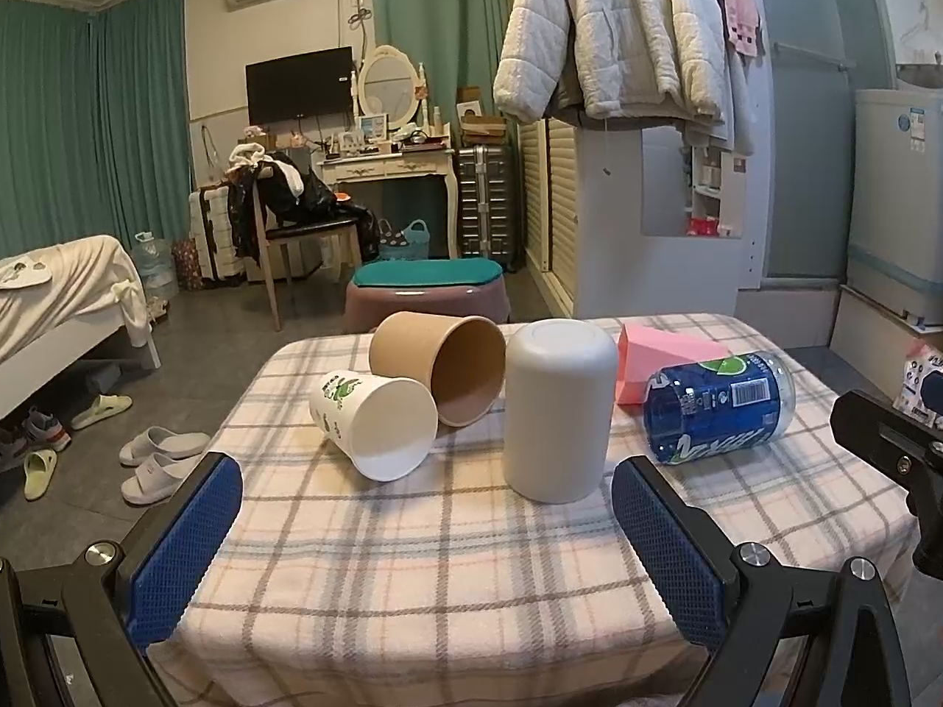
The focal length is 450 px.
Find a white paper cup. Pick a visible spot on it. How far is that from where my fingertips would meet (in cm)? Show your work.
Where the fingertips would meet: at (424, 447), depth: about 13.1 cm
White paper cup: at (383, 421), depth: about 28.8 cm
Ahead = object depth - fingertip depth = 28.8 - 13.1 = 15.7 cm
Right of the fingertips: about -2.7 cm
Down from the fingertips: about 2.5 cm
Total distance = sqrt(ahead^2 + right^2 + down^2) = sqrt(15.7^2 + (-2.7)^2 + 2.5^2) = 16.1 cm
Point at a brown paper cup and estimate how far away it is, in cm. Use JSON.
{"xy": [464, 368], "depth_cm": 39.9}
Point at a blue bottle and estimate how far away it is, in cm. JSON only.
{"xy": [710, 408], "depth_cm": 24.9}
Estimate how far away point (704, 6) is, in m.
0.802
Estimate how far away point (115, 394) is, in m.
1.447
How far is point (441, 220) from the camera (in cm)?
256.3
